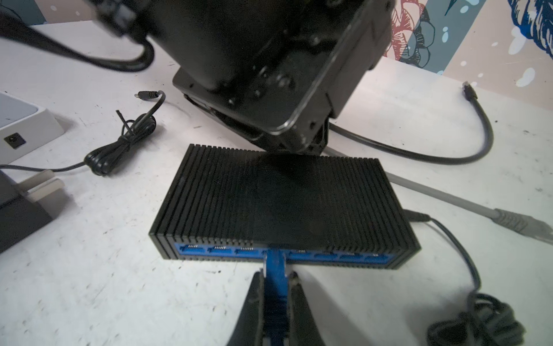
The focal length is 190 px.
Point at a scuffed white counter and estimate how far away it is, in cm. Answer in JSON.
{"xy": [90, 284], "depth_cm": 10.1}
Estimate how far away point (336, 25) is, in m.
0.061
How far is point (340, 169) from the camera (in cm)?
13.4
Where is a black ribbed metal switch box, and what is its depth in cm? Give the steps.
Position in the image: (281, 203)
Opposite edges: (163, 201), (405, 211)
Size in pixels = sqrt((405 - 163)^2 + (211 - 201)^2) = 242 px
Real size ≈ 14.0 cm
Distance = focal length * real size / size in pixels = 190 * 14.0 / 242 = 11.0 cm
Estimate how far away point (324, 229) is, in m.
0.105
